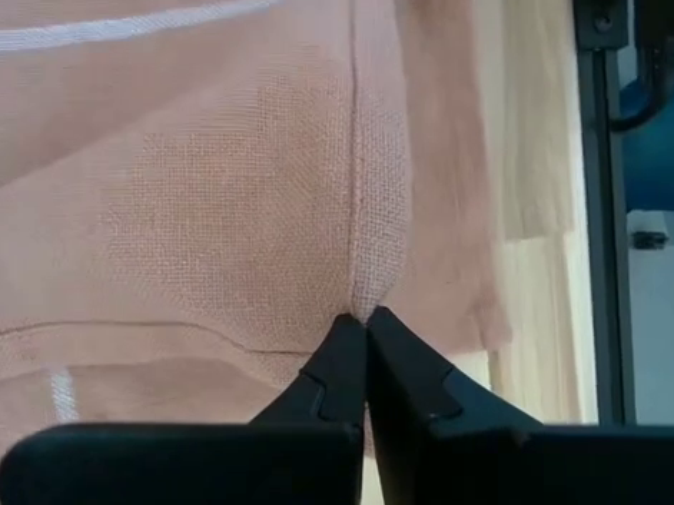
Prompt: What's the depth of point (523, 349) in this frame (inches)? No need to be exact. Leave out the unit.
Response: 8

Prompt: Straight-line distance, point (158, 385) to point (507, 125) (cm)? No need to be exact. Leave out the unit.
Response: 17

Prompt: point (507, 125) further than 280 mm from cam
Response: No

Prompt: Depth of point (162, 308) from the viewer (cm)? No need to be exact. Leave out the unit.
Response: 14

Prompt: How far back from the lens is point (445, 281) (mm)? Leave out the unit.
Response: 194

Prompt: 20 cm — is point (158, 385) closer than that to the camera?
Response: Yes

